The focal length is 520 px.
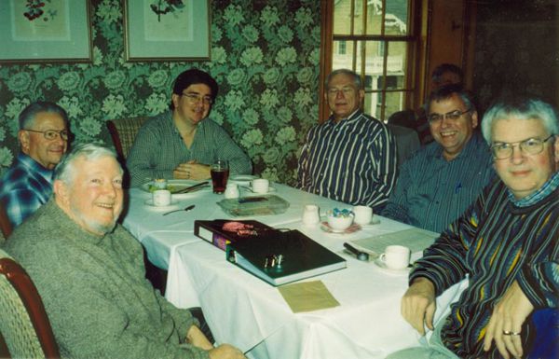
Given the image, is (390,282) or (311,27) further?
(311,27)

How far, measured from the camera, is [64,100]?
3285 millimetres

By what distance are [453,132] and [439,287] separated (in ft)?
3.21

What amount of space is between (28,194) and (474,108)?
1.88m

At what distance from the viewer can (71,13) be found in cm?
319

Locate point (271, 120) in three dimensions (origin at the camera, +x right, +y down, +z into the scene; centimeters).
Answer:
(-6, -47, 416)

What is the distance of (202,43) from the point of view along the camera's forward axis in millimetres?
3699

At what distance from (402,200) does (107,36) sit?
2.16m

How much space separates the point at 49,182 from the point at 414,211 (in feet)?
5.03

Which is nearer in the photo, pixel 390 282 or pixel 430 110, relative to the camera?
pixel 390 282

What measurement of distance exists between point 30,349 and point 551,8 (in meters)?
5.25

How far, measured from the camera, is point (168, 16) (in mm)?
3541

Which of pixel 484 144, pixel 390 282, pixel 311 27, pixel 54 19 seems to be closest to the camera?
pixel 390 282

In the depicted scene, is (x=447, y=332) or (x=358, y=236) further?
(x=358, y=236)

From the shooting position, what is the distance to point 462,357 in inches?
58.6

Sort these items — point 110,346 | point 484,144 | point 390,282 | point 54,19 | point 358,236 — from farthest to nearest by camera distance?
point 54,19 > point 484,144 > point 358,236 > point 390,282 > point 110,346

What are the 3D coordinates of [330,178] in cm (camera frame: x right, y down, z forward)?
(28, -1, 293)

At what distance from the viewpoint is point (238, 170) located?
9.82ft

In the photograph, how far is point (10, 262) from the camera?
1.06 meters

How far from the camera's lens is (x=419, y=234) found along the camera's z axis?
186 cm

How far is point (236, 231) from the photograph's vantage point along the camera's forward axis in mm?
1719

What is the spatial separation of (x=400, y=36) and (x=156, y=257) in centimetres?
347

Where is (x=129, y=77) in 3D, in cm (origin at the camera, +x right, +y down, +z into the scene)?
(-100, -68, 348)
